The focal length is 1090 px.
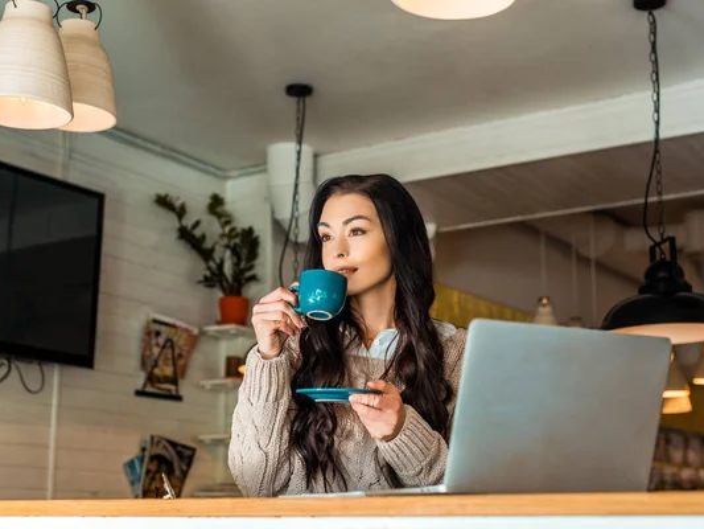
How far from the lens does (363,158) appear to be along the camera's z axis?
5001mm

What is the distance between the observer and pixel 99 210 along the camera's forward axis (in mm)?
4433

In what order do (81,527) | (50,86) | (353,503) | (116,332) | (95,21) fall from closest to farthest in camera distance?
(353,503)
(81,527)
(50,86)
(95,21)
(116,332)

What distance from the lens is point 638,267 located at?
5974mm

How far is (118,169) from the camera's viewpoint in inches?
188

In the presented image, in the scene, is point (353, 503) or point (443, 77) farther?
point (443, 77)

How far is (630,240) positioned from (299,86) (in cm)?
243

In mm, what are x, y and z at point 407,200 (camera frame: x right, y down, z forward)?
(108, -124, 2110)

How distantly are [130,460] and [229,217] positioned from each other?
1321 mm

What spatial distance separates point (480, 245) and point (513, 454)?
15.5ft

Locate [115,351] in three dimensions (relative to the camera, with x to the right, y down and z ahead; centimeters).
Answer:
(-101, 37, 462)

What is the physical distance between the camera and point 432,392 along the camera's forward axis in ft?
6.43

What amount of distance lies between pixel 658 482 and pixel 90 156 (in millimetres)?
3596

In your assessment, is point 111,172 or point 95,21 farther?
point 111,172

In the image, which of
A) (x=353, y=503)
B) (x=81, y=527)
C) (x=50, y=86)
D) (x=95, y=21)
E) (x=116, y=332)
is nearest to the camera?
(x=353, y=503)

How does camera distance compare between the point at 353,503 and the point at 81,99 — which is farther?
the point at 81,99

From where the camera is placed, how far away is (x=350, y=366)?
2039mm

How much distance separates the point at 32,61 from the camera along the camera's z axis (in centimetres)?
237

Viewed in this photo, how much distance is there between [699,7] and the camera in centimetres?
355

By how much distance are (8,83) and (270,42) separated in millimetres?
1607

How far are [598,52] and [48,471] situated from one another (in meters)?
2.63

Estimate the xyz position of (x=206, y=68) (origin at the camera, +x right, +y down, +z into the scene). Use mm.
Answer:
(-541, -730, 4039)

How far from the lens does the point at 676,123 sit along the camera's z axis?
4198 mm
